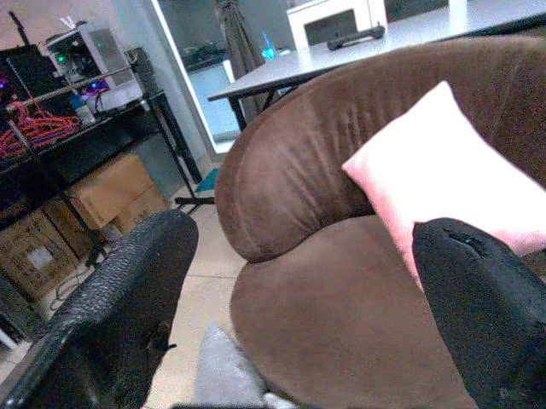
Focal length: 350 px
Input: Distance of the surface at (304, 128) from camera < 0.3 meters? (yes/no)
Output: No
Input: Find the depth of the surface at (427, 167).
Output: Around 0.651 meters
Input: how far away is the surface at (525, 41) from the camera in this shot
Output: Around 0.681 meters
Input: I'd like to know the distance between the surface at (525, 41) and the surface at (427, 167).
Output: Around 0.328 meters
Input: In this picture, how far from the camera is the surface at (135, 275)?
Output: Around 0.066 meters
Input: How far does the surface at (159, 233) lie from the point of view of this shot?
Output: Around 0.080 meters
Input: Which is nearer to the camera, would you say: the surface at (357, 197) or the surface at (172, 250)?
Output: The surface at (172, 250)
